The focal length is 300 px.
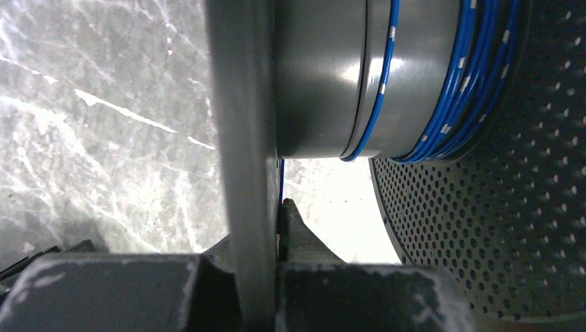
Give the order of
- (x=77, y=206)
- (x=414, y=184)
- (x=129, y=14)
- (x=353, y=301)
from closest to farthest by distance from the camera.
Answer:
(x=353, y=301) < (x=414, y=184) < (x=129, y=14) < (x=77, y=206)

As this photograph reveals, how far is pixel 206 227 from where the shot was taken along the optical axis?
1.045 feet

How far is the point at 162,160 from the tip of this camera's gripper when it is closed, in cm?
19.9

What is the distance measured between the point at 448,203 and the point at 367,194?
20.0 centimetres

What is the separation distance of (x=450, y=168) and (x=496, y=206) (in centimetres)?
2.7

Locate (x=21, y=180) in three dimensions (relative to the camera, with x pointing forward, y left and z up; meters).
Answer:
(0.301, 0.277, -0.013)

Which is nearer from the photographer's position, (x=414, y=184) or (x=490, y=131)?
(x=490, y=131)

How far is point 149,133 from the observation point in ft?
0.967

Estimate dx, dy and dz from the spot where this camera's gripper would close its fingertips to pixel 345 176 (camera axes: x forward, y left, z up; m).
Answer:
(0.162, -0.062, 0.008)

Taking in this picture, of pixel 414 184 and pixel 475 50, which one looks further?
pixel 414 184

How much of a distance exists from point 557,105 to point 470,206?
0.042 meters

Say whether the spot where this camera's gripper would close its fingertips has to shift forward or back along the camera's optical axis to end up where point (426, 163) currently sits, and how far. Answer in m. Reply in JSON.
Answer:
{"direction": "back", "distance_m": 0.020}

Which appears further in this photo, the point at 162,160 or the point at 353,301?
the point at 162,160

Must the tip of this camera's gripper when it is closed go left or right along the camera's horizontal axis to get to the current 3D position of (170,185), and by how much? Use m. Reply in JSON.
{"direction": "left", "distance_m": 0.120}

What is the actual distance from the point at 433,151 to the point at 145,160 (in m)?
0.274

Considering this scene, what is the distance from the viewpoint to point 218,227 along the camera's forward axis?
0.319 m

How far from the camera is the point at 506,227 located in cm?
8.9

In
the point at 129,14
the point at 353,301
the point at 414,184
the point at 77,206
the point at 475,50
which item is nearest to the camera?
the point at 353,301

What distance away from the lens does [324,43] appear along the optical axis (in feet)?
0.311

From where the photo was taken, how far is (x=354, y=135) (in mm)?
114

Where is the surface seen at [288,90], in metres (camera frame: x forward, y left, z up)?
(0.101, 0.001, 0.026)

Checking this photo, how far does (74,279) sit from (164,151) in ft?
0.944

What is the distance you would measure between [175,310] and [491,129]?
0.105 meters

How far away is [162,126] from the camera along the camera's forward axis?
294mm

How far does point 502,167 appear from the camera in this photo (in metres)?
0.091

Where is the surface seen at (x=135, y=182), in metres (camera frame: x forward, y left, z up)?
(0.305, 0.162, -0.015)

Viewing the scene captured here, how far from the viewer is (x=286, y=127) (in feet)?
0.362
